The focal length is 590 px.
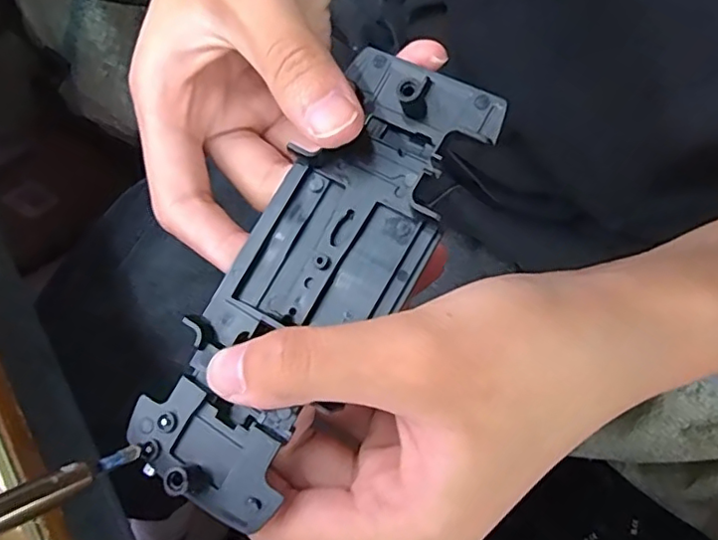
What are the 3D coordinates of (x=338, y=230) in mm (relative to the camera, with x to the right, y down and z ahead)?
(-5, -11, 159)

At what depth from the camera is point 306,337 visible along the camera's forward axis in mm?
133

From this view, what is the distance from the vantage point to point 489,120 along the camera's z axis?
0.512 feet

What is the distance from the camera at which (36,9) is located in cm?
52.9

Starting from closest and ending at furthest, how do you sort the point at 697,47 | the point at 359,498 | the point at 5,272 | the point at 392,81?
the point at 359,498
the point at 392,81
the point at 5,272
the point at 697,47

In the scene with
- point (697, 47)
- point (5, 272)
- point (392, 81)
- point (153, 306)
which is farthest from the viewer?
point (153, 306)

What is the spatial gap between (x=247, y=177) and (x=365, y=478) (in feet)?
0.309

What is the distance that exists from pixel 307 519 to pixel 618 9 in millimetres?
246

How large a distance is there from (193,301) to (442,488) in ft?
0.899

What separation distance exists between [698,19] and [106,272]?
1.147 feet

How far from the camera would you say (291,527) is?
14.1cm

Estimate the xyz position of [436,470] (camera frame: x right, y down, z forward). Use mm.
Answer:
(18, 46, 135)

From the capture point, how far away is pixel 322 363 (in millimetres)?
130

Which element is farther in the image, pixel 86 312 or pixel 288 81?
pixel 86 312

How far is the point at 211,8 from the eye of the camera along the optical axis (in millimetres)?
159

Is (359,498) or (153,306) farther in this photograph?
(153,306)

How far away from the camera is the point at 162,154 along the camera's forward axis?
172 mm

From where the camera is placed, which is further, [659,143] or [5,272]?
[659,143]

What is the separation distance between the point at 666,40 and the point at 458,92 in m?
0.142

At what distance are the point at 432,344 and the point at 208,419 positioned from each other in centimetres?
6.4

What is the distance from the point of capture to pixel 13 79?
64.9cm

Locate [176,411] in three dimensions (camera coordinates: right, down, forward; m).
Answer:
(-0.048, 0.037, 0.153)

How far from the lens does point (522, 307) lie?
5.30 inches
